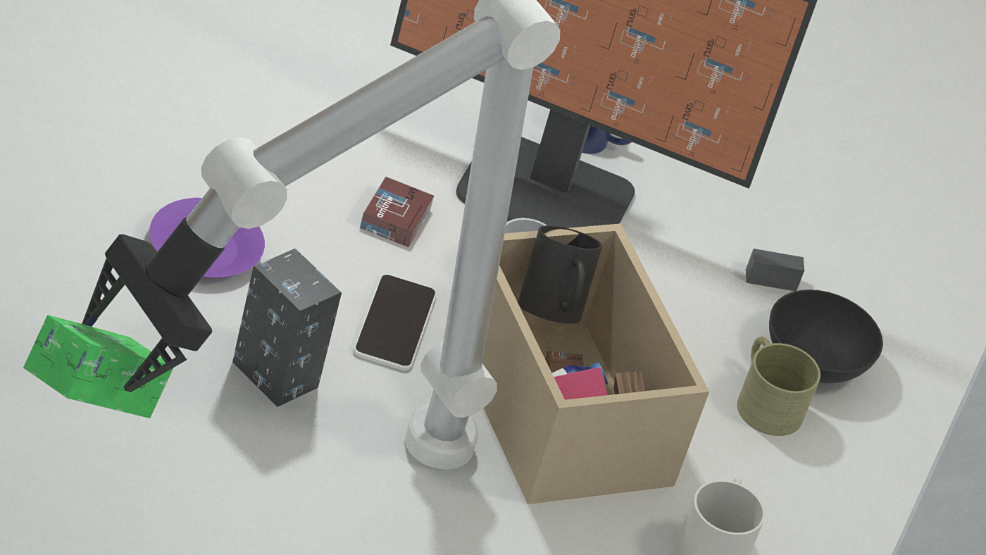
Prompt: What's nearer the camera in this picture, pixel 284,378 or pixel 874,14?
Response: pixel 284,378

Prompt: Based on this photo, what's the distance between pixel 874,14 and pixel 885,324?
Response: approximately 70 centimeters

Prompt: Could you estimate how far the mug at pixel 777,388 is from the camera?
Response: approximately 385 centimeters

Prompt: Can you tell how far the bowl at pixel 827,332 is from the camera?
Response: approximately 405 centimeters

Prompt: For this image, determine the depth of pixel 260,198.
Response: approximately 320 centimeters

